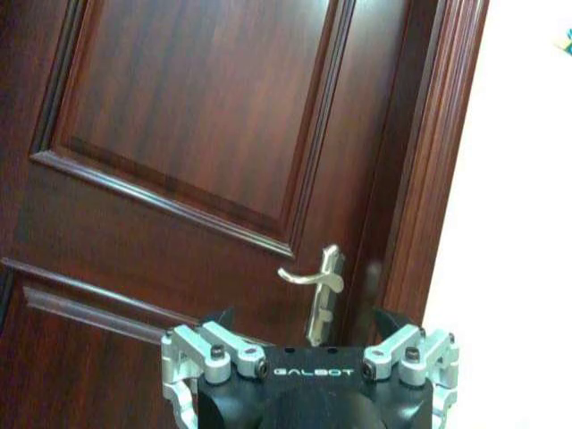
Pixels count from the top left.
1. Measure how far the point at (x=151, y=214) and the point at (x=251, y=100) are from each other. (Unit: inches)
9.0
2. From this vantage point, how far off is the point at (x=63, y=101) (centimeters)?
46.7
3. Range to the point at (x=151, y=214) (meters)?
0.490
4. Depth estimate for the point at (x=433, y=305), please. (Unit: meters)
0.485
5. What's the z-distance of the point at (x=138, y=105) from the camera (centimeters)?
49.1
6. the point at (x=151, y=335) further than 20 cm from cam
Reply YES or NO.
YES.
